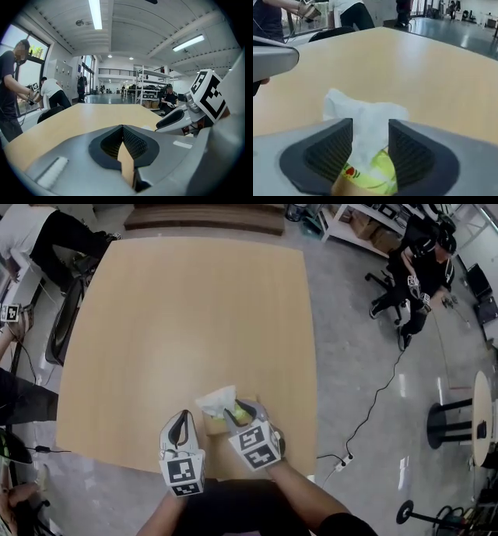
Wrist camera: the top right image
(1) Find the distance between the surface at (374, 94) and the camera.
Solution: 32.3 cm.
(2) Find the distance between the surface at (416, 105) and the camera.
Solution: 29.6 cm.
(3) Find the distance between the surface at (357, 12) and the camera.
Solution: 126.5 cm.
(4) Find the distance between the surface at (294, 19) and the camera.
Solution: 159.9 cm.
